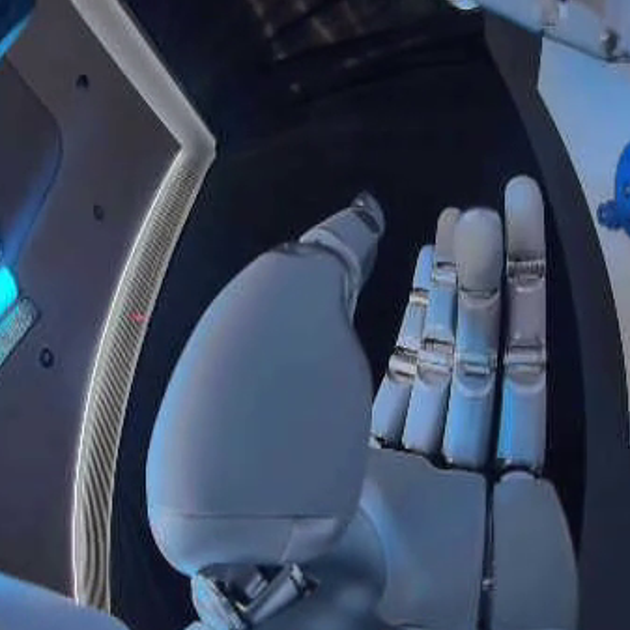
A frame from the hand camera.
When the spot at pixel x=255, y=118 and the spot at pixel x=485, y=113 are compared by camera distance, the farther is the spot at pixel x=255, y=118.
Subtracting the depth of the spot at pixel x=141, y=387 from that of the spot at pixel x=243, y=83 gives twenty-three centimetres.
Looking at the spot at pixel x=391, y=96 and the spot at pixel x=156, y=219, the one further back is the spot at pixel x=156, y=219.
